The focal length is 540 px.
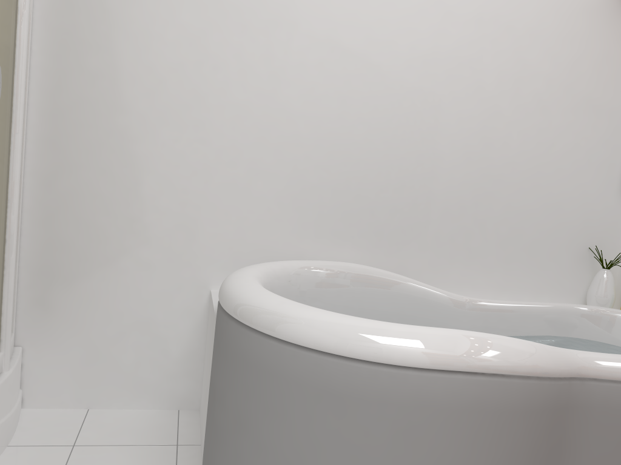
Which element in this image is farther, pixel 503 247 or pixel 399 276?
pixel 503 247

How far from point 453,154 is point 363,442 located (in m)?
1.39

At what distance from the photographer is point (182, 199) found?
201 cm

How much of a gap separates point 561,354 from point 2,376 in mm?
1651

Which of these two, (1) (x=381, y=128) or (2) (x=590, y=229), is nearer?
(1) (x=381, y=128)

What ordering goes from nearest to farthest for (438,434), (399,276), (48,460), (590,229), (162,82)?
1. (438,434)
2. (48,460)
3. (162,82)
4. (399,276)
5. (590,229)

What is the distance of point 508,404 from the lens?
1240 millimetres

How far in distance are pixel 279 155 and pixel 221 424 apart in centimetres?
104

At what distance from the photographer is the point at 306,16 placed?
79.9 inches

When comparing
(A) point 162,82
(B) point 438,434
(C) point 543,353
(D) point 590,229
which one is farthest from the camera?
(D) point 590,229

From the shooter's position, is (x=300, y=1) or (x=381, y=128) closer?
(x=300, y=1)

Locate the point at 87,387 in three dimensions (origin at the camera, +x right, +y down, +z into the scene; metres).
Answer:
(-0.84, 0.59, 2.03)

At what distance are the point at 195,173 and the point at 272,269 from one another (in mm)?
500

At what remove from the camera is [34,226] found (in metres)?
1.91

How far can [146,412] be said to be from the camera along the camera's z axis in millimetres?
2066

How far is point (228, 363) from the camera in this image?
1.40 meters

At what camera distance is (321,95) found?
2.08m

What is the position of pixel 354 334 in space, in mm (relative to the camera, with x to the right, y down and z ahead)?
(98, 227, 1195)

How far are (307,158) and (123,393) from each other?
1.15m

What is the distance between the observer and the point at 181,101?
6.46 feet

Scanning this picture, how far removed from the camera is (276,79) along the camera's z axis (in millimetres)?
2034

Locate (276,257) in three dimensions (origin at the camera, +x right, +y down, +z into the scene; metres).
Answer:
(-0.13, 0.10, 2.12)

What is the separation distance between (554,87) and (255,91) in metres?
1.28
